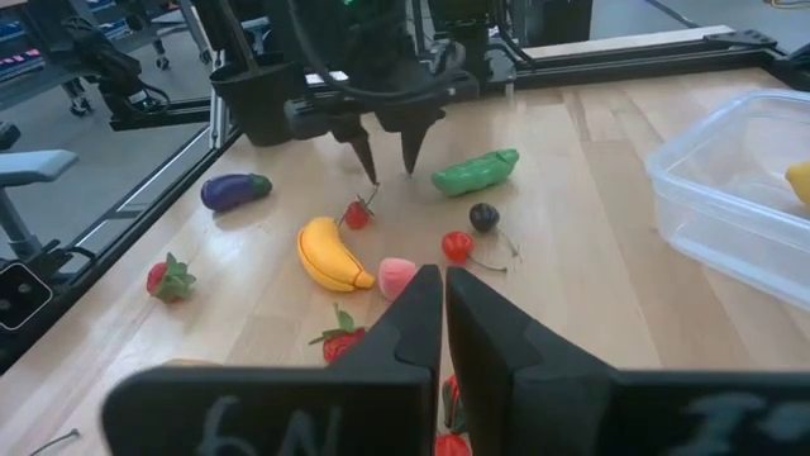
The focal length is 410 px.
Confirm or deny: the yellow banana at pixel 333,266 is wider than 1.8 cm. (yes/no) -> Yes
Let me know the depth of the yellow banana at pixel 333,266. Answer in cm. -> 31.7
